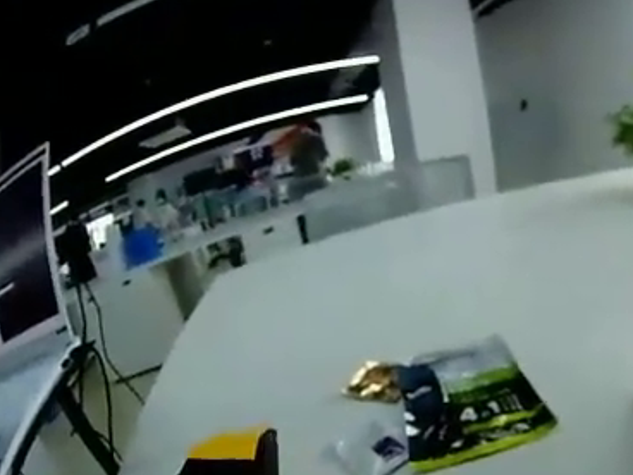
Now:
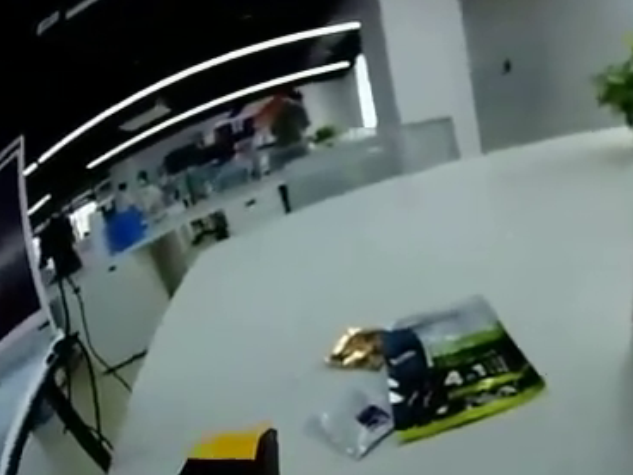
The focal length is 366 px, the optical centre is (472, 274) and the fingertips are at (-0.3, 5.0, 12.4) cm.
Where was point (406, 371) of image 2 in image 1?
[422, 405]
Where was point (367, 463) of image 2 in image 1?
out of view
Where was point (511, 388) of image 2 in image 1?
[525, 425]
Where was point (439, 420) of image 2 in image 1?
[453, 454]
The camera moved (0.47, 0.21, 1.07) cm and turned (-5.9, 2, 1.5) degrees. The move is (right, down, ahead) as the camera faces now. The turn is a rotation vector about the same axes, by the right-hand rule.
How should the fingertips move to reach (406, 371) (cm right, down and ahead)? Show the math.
Match in image 1: (422, 405)
Lens distortion: small
With the camera's turn undone = (422, 405) rotated by (5.9, -2, -1.5) degrees = (414, 366)
Parallax in x = 414 - 406 = 8 px, too small to triangulate
Depth by eye ≈ 30.1 cm
Right of the camera ≈ -5.6 cm
Down from the camera ≈ 8.3 cm
From the fingertips = (right, down, depth) - fingertips = (-5.6, 8.3, 30.1) - (-0.3, 5.0, 12.4) = (-5.3, 3.3, 17.7) cm
Would the fingertips close on that exact spot? no
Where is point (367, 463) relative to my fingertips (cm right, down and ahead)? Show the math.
Match in image 1: out of view, so can't triangulate
Depth by eye ≈ 22.2 cm
Right of the camera ≈ -7.3 cm
Down from the camera ≈ 13.1 cm
From the fingertips = (right, down, depth) - fingertips = (-7.3, 13.1, 22.2) - (-0.3, 5.0, 12.4) = (-7.0, 8.1, 9.8) cm
Would the fingertips close on that exact spot? no
